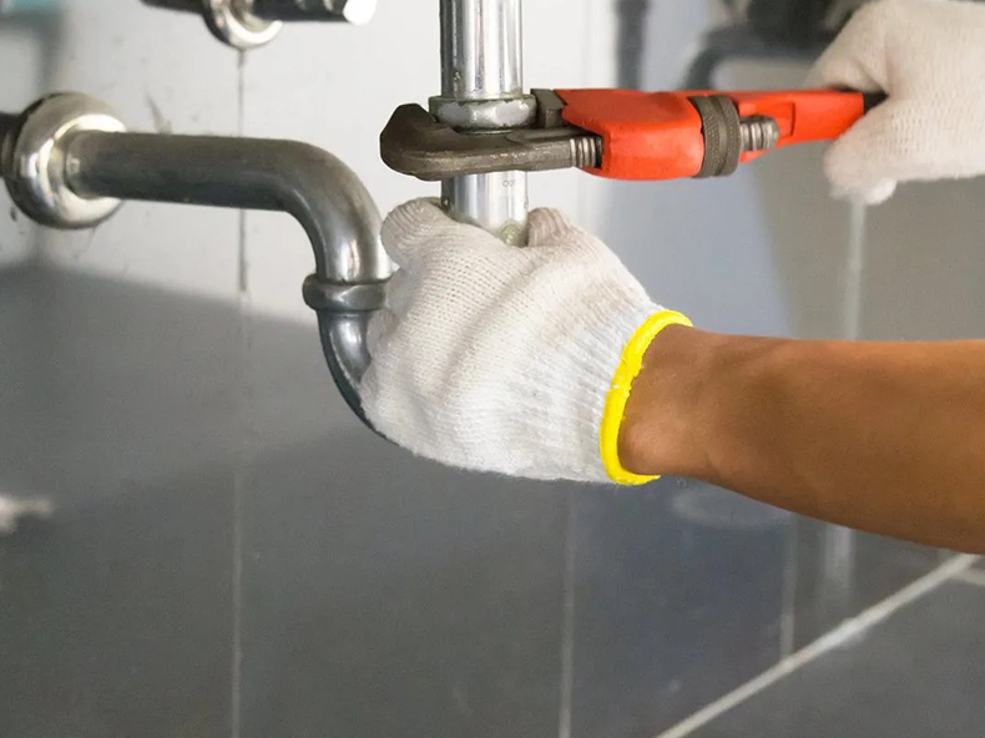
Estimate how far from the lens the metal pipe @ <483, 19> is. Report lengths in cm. 83.6
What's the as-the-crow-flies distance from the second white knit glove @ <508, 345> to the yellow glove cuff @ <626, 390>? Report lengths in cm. 4.9
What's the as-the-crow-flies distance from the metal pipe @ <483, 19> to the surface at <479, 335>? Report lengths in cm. 13.1
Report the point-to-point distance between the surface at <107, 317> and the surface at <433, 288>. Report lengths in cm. 25.6
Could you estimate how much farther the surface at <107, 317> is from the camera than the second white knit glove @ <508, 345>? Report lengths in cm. 20.6
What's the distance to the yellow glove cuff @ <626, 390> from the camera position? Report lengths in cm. 78.9
